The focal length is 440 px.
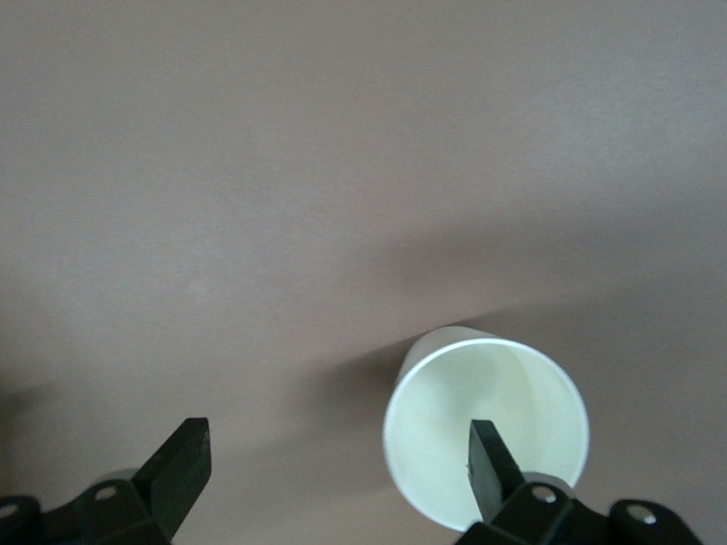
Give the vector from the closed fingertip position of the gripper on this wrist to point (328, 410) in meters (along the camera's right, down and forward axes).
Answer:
(-0.012, 0.014, 0.088)

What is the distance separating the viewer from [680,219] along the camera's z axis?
0.791 ft

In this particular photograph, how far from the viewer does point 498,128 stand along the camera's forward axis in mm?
241

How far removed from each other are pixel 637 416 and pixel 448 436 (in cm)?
11.0

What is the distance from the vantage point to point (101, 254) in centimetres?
25.1

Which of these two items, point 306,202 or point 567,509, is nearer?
point 567,509

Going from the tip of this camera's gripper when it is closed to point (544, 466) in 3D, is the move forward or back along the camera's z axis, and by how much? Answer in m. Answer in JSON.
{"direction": "forward", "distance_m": 0.019}

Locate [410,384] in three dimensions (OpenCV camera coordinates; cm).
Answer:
(2.4, 6.0, 24.8)

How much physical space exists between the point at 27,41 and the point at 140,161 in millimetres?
90

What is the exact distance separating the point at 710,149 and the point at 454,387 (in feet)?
0.628

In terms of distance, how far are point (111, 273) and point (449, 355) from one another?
0.198 metres

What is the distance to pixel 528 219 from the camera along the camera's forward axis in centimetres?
24.3

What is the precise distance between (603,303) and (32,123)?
0.338 meters

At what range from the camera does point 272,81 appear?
0.242 meters

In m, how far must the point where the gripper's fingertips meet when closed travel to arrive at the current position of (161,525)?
0.065

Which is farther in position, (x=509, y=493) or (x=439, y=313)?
(x=439, y=313)

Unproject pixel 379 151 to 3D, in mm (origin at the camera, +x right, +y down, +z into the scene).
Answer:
(7, -70, 243)

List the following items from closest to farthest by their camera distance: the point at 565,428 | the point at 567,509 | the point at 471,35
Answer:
the point at 567,509
the point at 565,428
the point at 471,35

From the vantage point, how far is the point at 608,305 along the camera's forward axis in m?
0.245

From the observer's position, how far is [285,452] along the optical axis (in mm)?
255

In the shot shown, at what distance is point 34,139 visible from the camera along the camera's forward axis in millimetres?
248

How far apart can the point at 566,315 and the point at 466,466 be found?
100mm

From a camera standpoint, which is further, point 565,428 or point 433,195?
point 433,195

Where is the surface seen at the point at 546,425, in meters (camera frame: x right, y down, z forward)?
(0.079, 0.065, 0.192)

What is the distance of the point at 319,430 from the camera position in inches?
9.98

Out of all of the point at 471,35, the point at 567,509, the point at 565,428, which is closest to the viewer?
the point at 567,509

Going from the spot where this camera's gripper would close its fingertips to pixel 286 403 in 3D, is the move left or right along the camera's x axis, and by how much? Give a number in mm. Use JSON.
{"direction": "left", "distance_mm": 36}
